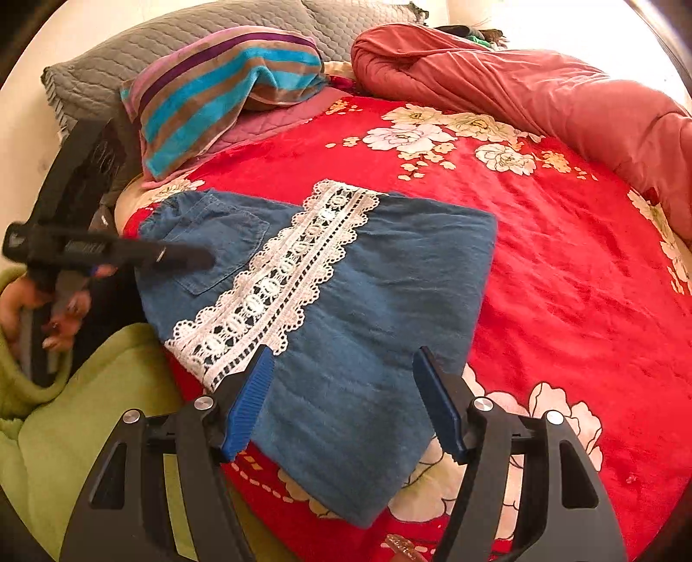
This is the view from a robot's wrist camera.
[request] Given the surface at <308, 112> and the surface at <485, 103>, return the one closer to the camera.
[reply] The surface at <485, 103>
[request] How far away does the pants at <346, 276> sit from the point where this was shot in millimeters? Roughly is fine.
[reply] 182 millimetres
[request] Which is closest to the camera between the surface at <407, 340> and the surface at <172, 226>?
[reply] The surface at <407, 340>
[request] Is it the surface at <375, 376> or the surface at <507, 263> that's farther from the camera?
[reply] The surface at <507, 263>
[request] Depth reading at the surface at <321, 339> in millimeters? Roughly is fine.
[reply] 161 millimetres
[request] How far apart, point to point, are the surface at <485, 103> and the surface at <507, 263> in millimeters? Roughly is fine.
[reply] 502 millimetres
